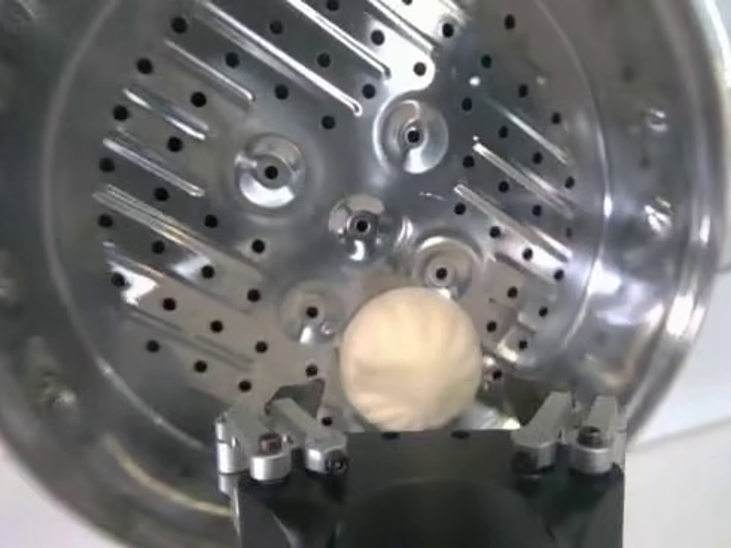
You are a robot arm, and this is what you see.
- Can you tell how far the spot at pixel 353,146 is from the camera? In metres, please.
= 0.243
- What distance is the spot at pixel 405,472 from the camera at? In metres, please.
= 0.143
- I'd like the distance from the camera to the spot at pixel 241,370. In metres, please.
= 0.259
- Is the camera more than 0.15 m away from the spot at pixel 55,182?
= Yes
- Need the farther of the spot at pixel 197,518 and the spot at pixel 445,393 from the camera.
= spot at pixel 445,393
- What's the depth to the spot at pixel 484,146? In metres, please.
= 0.255
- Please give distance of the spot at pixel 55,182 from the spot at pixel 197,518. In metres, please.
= 0.154
